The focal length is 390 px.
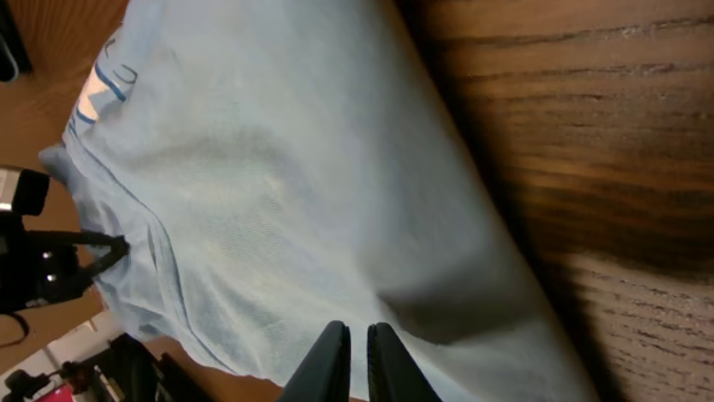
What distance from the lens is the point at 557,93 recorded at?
0.261 ft

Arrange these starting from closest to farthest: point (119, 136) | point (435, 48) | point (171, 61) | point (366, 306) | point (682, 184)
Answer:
point (682, 184)
point (435, 48)
point (366, 306)
point (171, 61)
point (119, 136)

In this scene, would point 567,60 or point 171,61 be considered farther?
point 171,61

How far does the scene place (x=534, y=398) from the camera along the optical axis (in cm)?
10.3

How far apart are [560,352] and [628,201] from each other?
4.1cm

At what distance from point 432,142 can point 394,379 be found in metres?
0.05

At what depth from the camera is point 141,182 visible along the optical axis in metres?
0.21

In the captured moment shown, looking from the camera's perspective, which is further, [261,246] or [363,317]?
[261,246]

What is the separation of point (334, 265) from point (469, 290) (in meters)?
0.05

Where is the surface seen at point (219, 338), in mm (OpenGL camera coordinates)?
(-83, -83, -235)

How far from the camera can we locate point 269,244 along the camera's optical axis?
15.4 cm

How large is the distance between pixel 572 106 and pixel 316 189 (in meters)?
0.07

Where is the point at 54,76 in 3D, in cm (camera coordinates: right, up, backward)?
(-27.7, 11.4, -35.4)

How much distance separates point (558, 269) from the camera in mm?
95

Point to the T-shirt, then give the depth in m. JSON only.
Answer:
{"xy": [253, 189], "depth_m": 0.146}

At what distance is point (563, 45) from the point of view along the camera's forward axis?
7.6cm

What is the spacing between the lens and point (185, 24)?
13.0 cm

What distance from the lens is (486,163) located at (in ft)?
0.32
